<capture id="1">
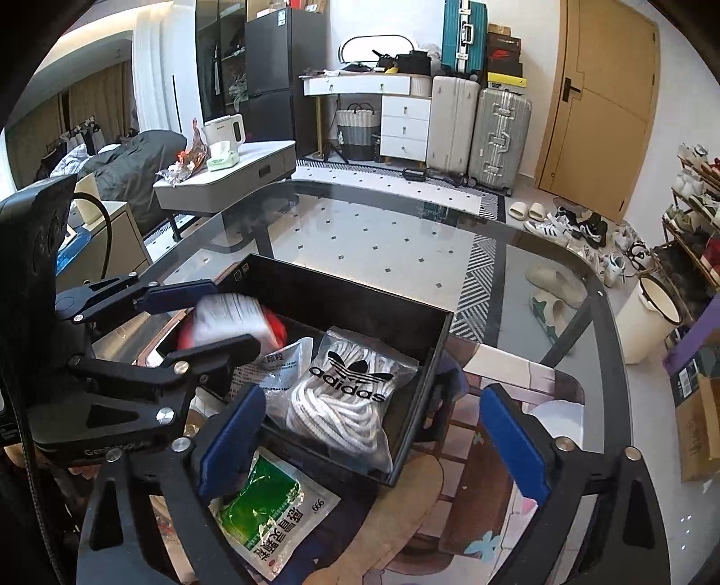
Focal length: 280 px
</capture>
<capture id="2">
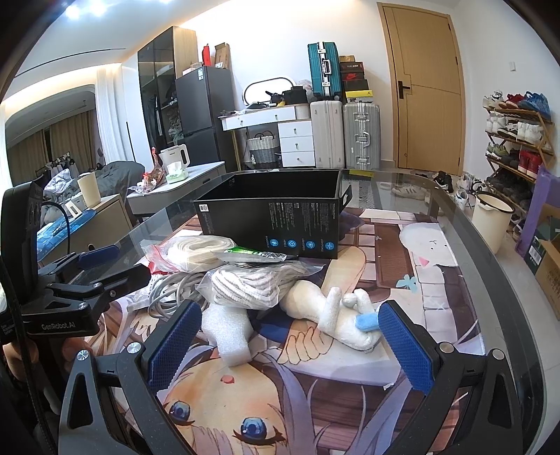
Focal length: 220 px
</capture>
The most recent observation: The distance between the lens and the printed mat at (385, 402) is 105 mm.
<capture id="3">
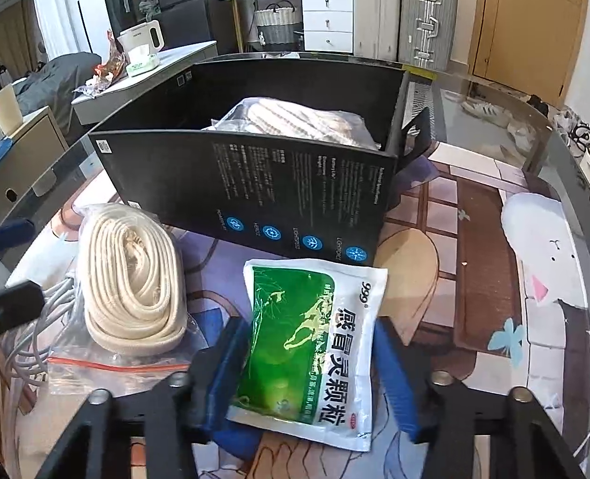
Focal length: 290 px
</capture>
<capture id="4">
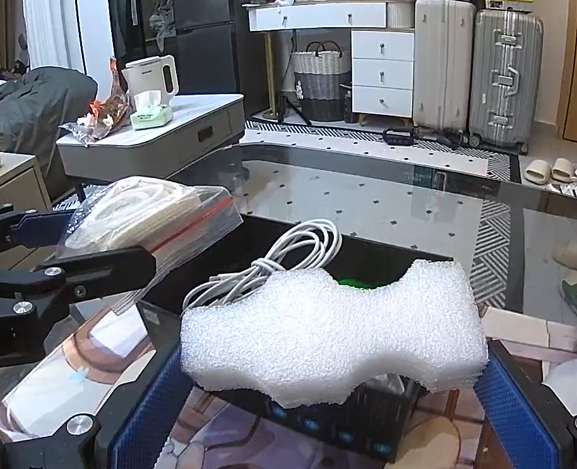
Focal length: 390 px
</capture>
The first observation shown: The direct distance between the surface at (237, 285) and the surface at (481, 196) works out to 1739 mm.
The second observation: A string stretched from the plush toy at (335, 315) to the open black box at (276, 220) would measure 125 mm.
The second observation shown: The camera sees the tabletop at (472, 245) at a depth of 233 mm.
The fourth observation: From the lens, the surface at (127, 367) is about 277 mm away.
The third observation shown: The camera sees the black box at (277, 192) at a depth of 121 mm.
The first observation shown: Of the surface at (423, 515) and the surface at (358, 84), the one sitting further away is the surface at (358, 84).
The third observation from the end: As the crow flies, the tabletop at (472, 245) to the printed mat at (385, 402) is 263 mm.
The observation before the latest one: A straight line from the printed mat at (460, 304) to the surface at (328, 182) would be 94 mm long.
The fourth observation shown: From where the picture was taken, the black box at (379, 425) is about 177 mm away.
